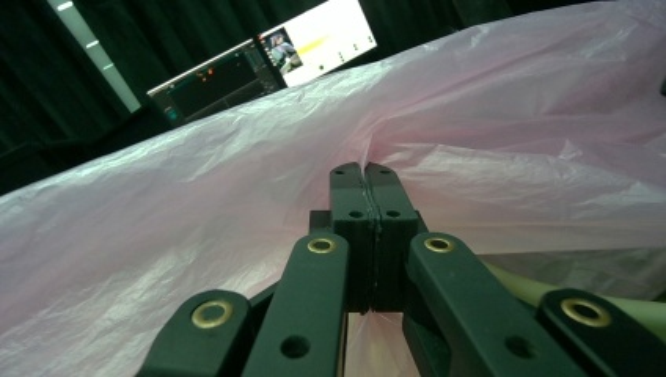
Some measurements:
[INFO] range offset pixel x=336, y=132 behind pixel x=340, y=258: 4.9 cm
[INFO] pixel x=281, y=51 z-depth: 181.8 cm
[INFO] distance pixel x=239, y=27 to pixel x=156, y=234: 197.9 cm
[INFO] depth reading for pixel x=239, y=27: 185.3 cm
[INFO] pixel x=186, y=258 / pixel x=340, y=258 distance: 9.8 cm
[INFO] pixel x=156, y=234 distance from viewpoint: 14.5 cm
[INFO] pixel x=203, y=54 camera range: 187.9 cm
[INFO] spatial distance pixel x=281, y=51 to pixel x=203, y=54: 44.9 cm
